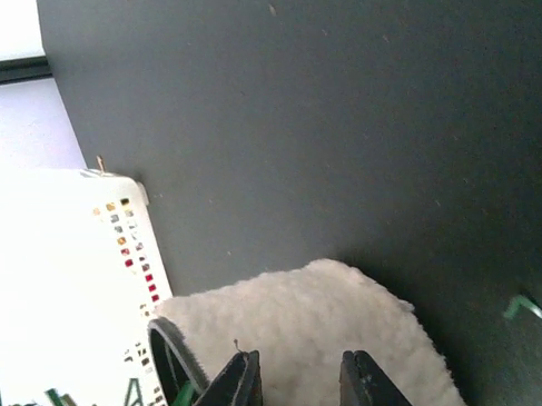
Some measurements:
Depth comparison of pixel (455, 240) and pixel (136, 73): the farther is pixel (136, 73).
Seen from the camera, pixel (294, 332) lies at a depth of 4.4 inches.
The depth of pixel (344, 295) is 5.0 inches.
